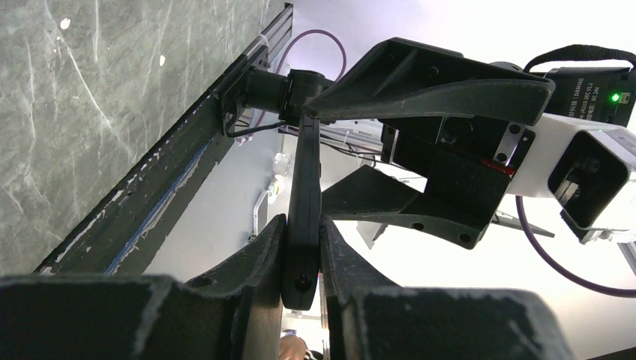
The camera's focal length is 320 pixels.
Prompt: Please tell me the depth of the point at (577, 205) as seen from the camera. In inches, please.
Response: 6.9in

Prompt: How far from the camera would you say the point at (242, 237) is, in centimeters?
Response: 80.3cm

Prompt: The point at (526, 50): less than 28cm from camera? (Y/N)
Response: N

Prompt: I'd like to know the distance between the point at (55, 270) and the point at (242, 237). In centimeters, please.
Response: 56.6cm

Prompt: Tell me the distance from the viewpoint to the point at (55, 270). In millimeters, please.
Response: 242mm

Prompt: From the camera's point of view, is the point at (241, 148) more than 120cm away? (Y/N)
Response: N

